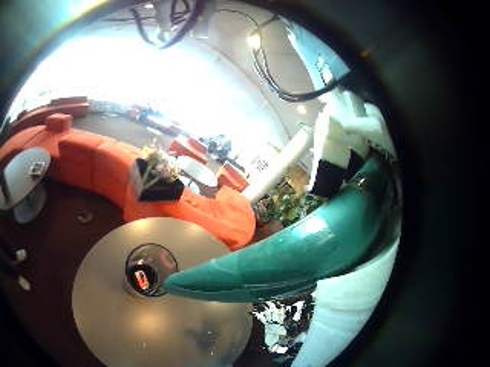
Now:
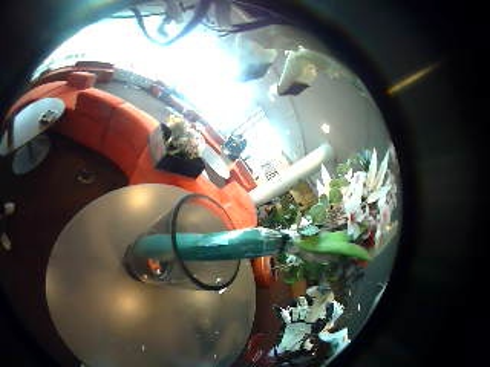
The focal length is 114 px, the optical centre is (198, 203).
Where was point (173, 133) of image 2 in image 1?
[150, 163]
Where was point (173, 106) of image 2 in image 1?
[153, 126]
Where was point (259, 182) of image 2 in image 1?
[251, 179]
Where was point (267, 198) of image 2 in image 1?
[261, 193]
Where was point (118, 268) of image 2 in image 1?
[120, 290]
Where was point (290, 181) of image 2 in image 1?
[280, 171]
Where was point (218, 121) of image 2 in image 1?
[197, 131]
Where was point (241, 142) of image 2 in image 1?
[225, 145]
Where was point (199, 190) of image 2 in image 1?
[184, 209]
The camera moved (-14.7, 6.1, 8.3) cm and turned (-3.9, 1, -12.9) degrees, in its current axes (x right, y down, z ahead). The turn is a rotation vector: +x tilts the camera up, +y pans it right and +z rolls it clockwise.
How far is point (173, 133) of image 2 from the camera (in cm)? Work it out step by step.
In image 1: (150, 163)
Lens distortion: too large to triangulate
Depth ≈ 80.3 cm
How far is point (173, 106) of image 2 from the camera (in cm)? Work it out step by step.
In image 1: (153, 126)
Lens distortion: too large to triangulate
Depth ≈ 333.8 cm
